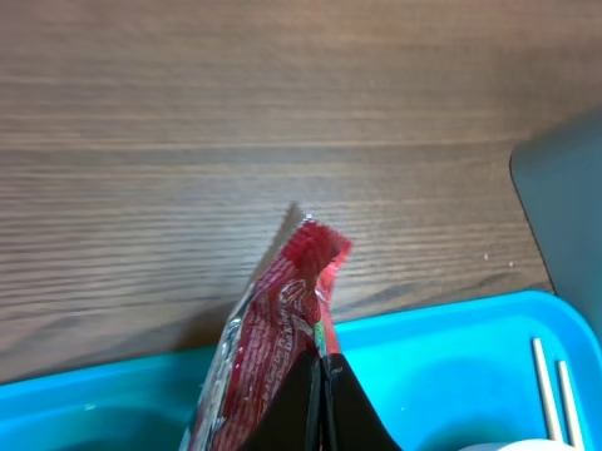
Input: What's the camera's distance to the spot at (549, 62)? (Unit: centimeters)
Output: 33.4
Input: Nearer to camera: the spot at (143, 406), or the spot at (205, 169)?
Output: spot at (143, 406)
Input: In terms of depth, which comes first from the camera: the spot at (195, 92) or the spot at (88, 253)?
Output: spot at (88, 253)
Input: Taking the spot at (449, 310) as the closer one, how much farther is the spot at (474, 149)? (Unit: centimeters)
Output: 5.6
